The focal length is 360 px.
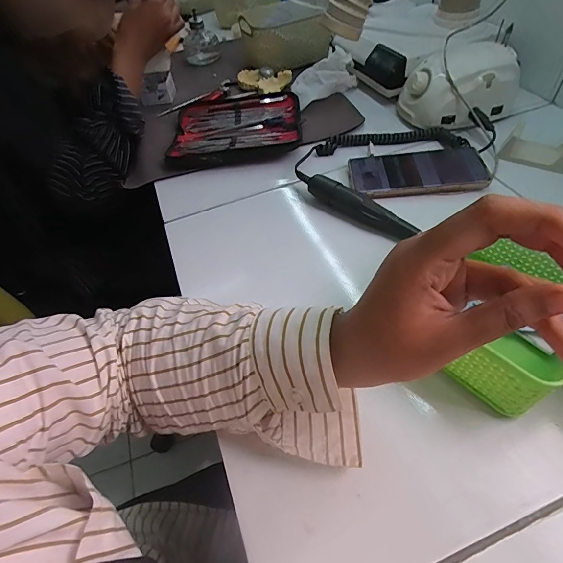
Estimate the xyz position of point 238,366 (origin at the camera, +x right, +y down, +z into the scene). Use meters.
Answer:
(-0.028, 0.056, 0.239)

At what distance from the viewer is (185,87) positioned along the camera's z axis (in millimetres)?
691

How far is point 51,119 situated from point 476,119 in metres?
0.90

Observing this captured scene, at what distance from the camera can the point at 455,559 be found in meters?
0.23

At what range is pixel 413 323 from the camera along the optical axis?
176 mm

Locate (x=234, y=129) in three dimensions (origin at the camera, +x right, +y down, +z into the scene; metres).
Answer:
(-0.072, -0.231, 0.553)

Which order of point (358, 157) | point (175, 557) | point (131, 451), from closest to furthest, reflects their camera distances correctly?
point (175, 557), point (358, 157), point (131, 451)

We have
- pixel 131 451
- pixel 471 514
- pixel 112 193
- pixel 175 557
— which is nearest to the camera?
pixel 471 514

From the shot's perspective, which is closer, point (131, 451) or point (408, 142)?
point (408, 142)

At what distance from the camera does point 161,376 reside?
0.27 metres

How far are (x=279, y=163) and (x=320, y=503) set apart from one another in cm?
41.2

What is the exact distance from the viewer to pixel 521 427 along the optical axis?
0.888 feet

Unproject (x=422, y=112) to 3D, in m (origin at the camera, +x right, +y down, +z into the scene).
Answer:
(0.196, -0.234, 0.505)

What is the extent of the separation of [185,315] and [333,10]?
482 millimetres

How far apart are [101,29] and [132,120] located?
0.21 m

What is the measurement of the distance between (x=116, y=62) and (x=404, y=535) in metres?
0.69

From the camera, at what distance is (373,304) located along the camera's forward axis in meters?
0.19

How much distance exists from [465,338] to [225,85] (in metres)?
0.65

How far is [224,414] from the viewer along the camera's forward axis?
0.26 meters

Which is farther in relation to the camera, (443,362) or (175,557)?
(175,557)

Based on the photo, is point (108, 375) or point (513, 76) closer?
point (108, 375)

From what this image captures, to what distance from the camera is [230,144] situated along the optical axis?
53.2cm

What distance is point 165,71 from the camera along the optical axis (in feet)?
2.17
